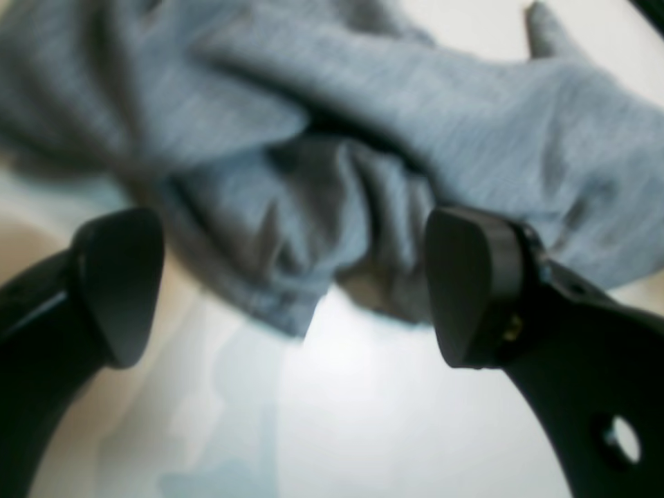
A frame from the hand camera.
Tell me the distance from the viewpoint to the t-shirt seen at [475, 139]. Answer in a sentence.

From the viewpoint of this photo, the t-shirt seen at [475, 139] is 19.5 cm away.

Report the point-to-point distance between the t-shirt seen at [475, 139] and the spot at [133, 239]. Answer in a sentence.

The 3D distance between the t-shirt seen at [475, 139] and the spot at [133, 239] comes to 17.1 cm.

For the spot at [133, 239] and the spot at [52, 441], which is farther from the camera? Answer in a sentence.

Comparing the spot at [133, 239] with the spot at [52, 441], the object at greater depth is the spot at [52, 441].

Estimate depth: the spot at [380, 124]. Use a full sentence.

The distance from the camera to the spot at [380, 124] comes out to 16.5 cm.

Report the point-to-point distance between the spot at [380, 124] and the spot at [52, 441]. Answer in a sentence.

Taking depth into account, the spot at [380, 124] and the spot at [52, 441] are 18.4 cm apart.

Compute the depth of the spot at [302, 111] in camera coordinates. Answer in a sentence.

Looking through the camera, the spot at [302, 111] is about 15.8 cm away.

